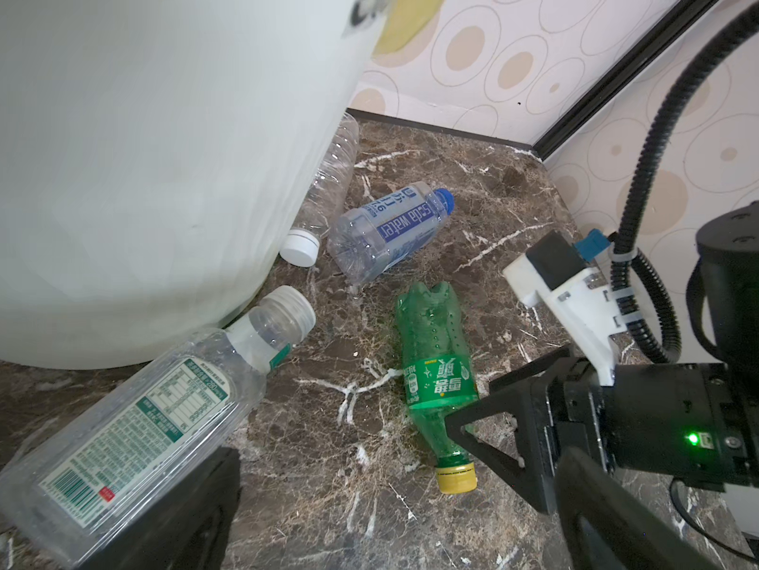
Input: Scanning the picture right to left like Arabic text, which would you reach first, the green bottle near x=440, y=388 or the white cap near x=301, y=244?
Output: the green bottle
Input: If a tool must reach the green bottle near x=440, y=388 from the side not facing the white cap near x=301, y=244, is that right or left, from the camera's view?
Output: right
